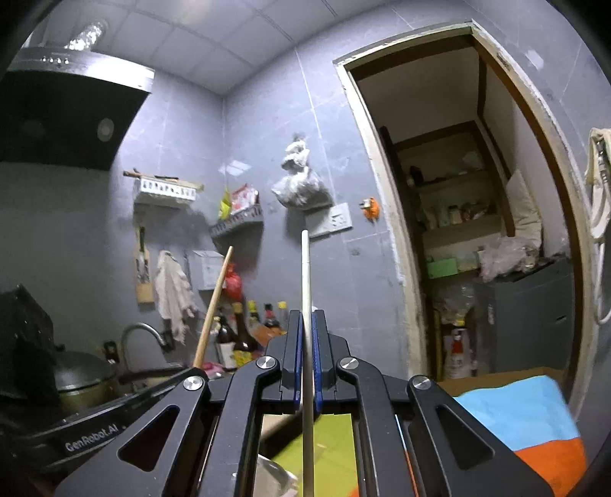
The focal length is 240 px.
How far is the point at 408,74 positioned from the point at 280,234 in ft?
4.816

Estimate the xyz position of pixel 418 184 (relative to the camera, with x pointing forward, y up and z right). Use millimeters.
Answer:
(1765, 598, 979)

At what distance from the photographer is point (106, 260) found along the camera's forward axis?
0.613 meters

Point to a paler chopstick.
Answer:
[305,275]

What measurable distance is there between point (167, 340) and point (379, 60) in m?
1.469

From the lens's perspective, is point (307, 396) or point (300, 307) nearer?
point (307, 396)

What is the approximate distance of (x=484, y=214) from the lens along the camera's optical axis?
1.471 metres

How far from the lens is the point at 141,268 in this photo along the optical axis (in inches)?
28.41

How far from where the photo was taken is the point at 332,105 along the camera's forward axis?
81.7 cm

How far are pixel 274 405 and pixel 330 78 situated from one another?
1.132 metres

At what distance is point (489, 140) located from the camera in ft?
4.189

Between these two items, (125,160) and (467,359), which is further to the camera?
(467,359)

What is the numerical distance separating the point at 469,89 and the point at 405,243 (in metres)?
1.633

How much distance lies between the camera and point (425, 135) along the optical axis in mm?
1689

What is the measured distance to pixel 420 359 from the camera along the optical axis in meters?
0.647

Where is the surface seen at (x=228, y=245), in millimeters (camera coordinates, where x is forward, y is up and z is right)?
(1111, 49, -363)

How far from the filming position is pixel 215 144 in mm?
1148

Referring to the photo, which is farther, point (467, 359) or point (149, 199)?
point (467, 359)
